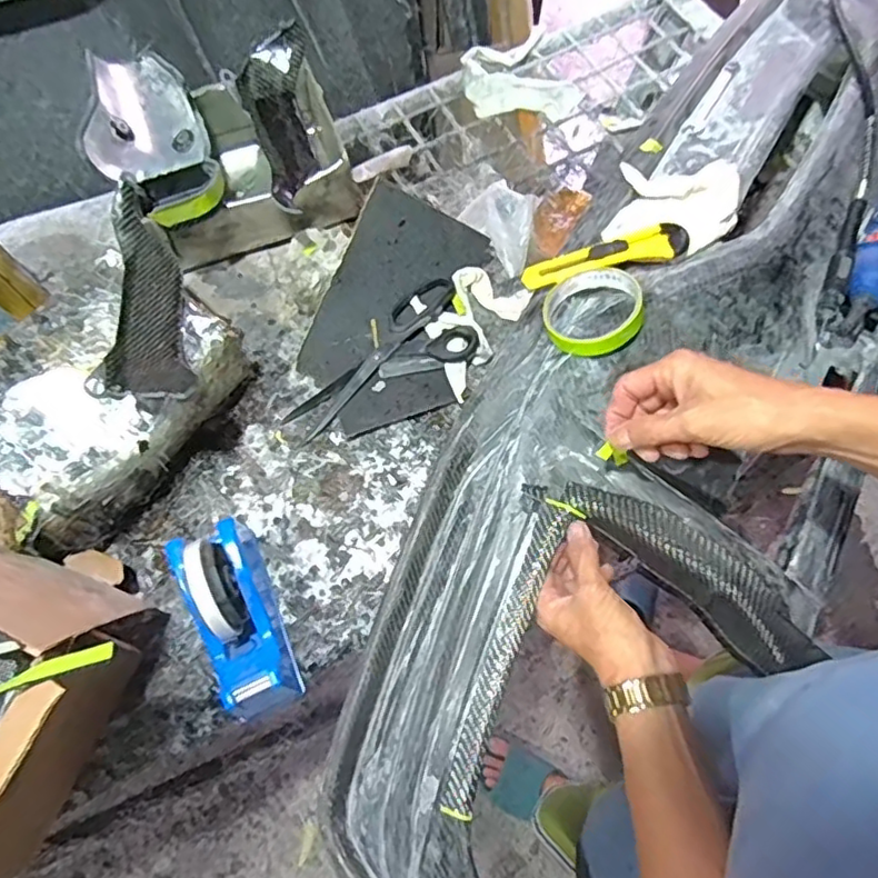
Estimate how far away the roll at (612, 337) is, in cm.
54.8
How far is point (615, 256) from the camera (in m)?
0.572
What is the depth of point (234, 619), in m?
0.517
